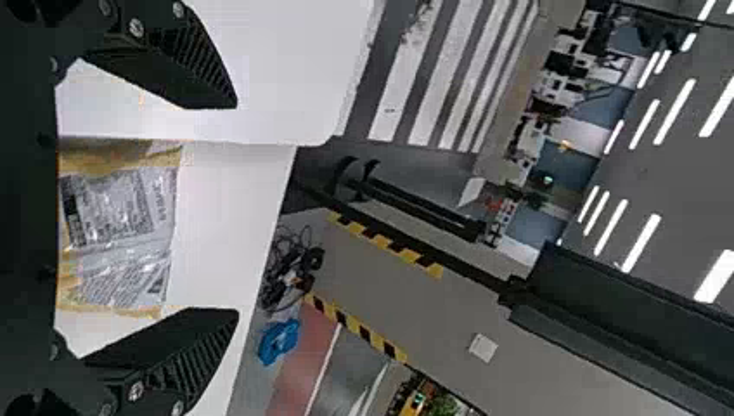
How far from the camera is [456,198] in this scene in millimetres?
6233

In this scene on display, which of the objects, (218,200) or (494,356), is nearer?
(218,200)

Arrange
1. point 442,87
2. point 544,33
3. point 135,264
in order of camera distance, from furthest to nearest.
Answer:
point 544,33 → point 442,87 → point 135,264

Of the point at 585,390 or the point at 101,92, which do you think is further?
the point at 585,390

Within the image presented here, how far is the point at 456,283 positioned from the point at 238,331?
5.481ft

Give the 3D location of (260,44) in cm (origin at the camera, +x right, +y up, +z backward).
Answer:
(-12.1, 17.4, -40.2)

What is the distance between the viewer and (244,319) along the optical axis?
65.9 cm

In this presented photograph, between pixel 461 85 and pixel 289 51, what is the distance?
141.65 inches

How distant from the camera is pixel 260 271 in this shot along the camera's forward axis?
2.071 ft

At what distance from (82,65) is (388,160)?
2.68 m

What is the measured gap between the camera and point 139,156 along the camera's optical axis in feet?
1.10

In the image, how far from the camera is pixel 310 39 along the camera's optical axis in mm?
467

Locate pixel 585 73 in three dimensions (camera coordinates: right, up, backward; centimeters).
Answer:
(477.3, 297.4, -836.2)

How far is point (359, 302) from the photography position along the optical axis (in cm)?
239.2

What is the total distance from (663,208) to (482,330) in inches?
182.07

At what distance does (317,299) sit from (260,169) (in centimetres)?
211.9

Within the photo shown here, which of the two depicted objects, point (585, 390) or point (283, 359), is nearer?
point (585, 390)

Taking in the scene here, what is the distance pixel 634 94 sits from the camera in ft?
39.66

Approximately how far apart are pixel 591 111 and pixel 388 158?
12.65m

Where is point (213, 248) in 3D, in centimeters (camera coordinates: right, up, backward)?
(-21.1, -5.6, -49.8)

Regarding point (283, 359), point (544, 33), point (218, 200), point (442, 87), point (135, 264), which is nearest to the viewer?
point (135, 264)

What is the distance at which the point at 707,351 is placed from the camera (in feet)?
3.73

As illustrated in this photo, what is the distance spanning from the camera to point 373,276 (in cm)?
234.0
